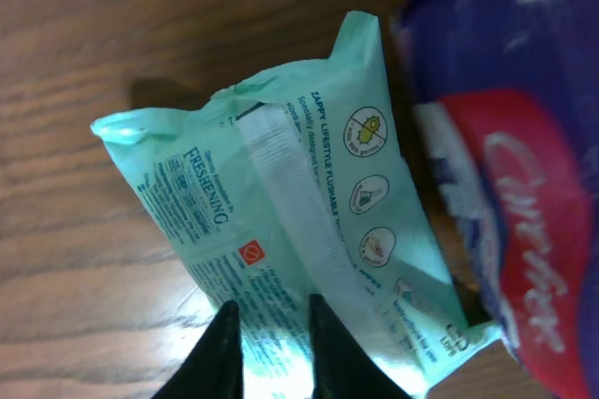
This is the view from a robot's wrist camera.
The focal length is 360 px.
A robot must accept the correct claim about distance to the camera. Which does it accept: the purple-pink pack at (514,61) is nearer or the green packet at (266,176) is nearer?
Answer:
the purple-pink pack is nearer
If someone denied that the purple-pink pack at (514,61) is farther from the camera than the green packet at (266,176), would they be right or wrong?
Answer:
right
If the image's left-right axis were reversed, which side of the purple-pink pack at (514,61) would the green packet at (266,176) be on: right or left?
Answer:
right
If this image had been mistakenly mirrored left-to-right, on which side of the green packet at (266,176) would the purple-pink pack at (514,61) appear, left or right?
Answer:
left
